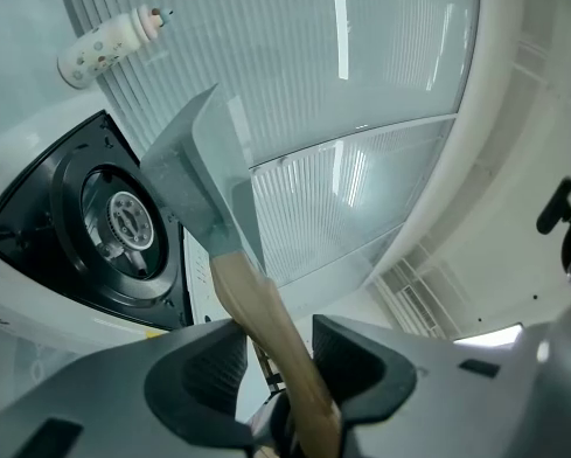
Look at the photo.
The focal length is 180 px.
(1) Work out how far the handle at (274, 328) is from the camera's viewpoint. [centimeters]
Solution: 8.3
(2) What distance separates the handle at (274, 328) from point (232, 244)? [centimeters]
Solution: 4.9
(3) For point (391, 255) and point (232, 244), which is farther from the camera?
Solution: point (391, 255)
